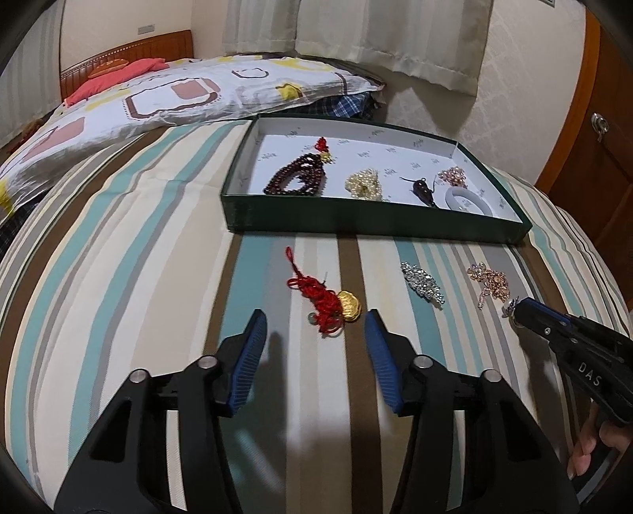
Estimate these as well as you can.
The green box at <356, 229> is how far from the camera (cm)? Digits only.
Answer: 19.1
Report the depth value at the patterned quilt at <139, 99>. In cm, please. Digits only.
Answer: 39.9
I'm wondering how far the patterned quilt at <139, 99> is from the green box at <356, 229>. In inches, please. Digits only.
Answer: 25.6
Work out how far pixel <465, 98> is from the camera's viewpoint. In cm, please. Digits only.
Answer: 60.9
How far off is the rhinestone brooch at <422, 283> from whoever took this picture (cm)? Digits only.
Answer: 16.2
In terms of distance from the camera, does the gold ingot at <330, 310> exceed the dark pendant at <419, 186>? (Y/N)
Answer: N
